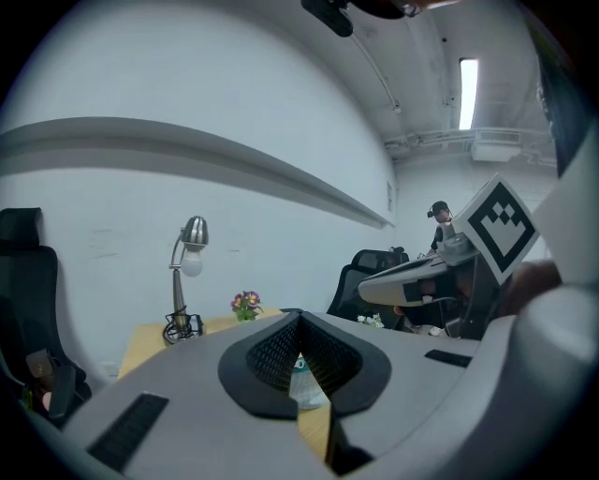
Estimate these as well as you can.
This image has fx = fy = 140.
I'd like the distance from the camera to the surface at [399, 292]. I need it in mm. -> That's 119 millimetres.
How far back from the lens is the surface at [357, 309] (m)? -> I'd say 0.804 metres.
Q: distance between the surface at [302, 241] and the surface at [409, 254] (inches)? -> Around 110.5 inches, point to point.
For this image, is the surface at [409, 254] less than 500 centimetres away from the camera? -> Yes.
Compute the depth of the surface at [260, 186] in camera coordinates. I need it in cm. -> Its depth is about 79.3 centimetres.
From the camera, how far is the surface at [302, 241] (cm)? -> Somewhere near 105.2 centimetres.
